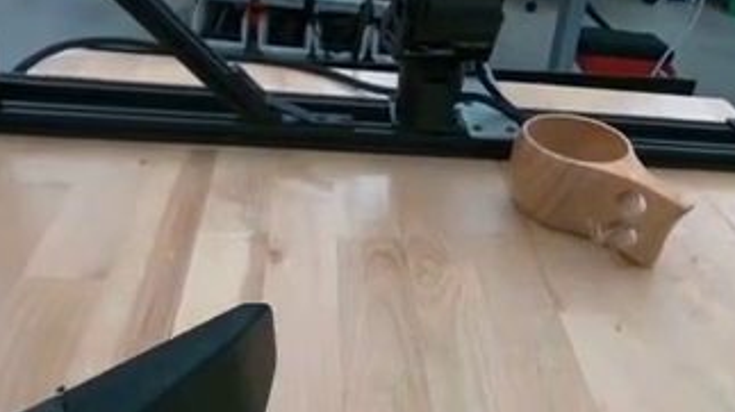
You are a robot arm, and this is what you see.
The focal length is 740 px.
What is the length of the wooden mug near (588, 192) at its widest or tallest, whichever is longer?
5.2 inches
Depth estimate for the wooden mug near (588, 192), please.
21.0 inches
